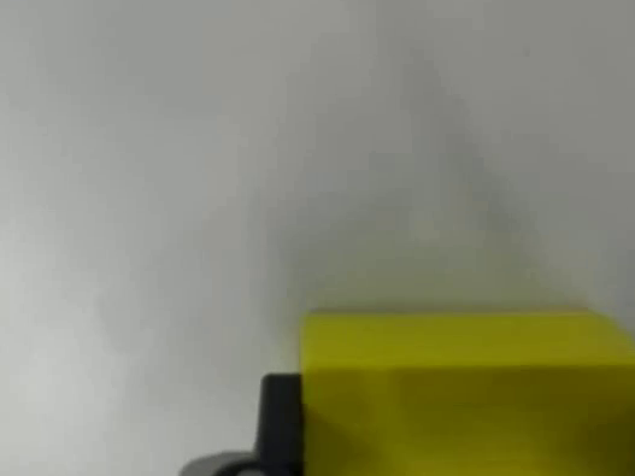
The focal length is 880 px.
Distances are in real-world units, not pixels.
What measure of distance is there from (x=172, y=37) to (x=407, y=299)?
0.218ft

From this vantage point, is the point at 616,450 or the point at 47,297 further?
the point at 47,297

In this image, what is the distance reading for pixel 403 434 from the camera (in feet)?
0.49

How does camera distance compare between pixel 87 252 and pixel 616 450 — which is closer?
pixel 616 450

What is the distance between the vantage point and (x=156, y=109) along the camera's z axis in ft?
0.55

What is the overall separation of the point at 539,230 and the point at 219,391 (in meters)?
0.07

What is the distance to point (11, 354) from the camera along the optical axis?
176 mm

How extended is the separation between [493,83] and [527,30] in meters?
0.01

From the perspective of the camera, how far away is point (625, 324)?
0.575ft

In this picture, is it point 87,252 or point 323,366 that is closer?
point 323,366

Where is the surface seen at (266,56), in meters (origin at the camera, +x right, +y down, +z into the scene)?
(-0.009, -0.033, 0.164)

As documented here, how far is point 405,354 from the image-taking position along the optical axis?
152 mm

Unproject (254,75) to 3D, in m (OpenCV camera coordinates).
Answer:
(-0.012, -0.030, 0.165)

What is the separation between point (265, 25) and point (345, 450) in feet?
0.25

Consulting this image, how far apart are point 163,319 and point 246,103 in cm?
4.6

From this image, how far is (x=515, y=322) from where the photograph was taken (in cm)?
16.8

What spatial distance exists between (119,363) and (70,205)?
0.03 metres

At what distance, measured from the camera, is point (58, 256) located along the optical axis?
172mm

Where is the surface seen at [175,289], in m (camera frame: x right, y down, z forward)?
(-0.028, 0.010, 0.174)

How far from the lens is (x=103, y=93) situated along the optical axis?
0.543 ft

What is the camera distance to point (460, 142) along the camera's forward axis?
16.8cm
